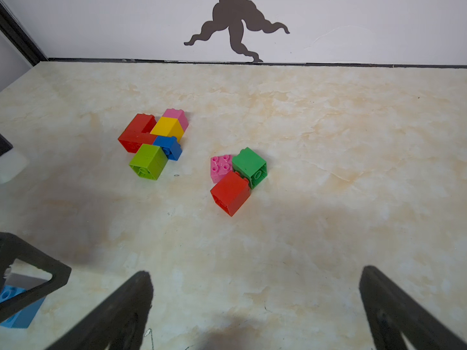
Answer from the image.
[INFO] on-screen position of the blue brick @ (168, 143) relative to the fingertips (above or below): above
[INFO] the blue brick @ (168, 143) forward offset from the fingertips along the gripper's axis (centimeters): 24.2
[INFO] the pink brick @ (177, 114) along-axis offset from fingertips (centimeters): 30.0
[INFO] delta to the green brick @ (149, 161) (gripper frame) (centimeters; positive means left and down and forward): (+15.8, +5.6, +21.6)
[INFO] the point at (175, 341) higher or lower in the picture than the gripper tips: lower
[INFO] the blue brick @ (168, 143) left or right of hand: left
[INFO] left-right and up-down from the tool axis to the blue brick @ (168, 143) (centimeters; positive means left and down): (+13.6, +4.1)
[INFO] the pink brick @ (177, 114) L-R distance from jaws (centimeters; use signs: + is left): +13.8
